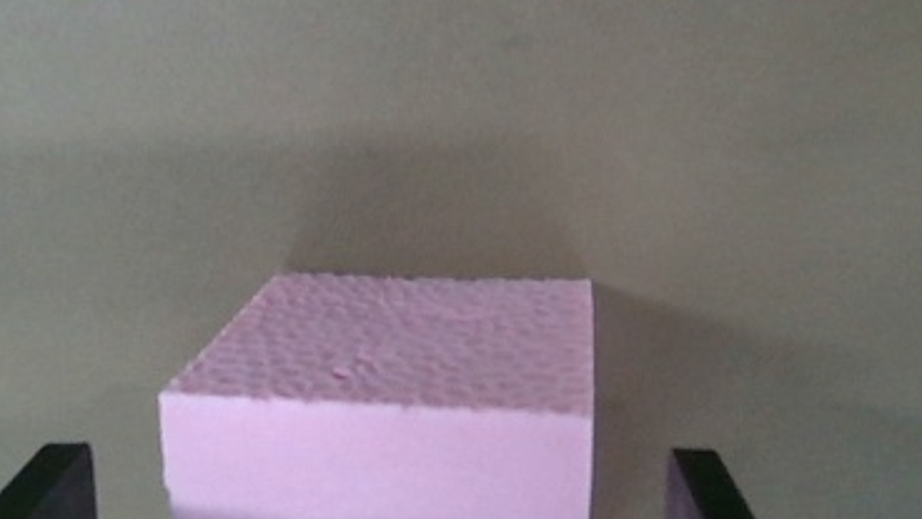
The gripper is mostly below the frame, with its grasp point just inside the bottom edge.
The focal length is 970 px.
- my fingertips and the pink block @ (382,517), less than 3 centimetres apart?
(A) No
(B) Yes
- A
